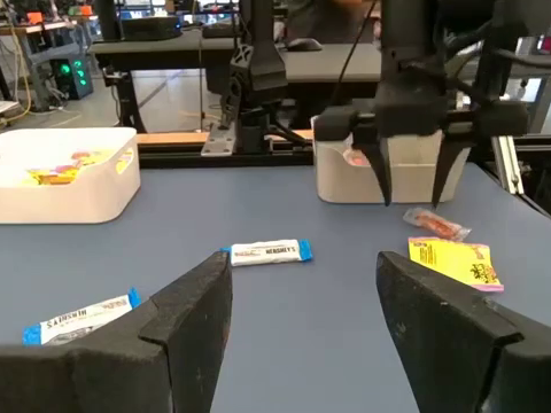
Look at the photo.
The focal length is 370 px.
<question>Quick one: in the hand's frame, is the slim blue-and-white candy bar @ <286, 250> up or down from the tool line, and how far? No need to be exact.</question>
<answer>12 centimetres down.</answer>
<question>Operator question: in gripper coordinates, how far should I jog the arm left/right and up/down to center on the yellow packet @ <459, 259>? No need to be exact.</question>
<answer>17 centimetres to the right; 11 centimetres down.</answer>
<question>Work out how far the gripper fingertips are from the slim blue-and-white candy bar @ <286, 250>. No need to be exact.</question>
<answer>28 centimetres.</answer>
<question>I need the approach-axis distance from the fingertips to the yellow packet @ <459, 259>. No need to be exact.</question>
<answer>23 centimetres.</answer>
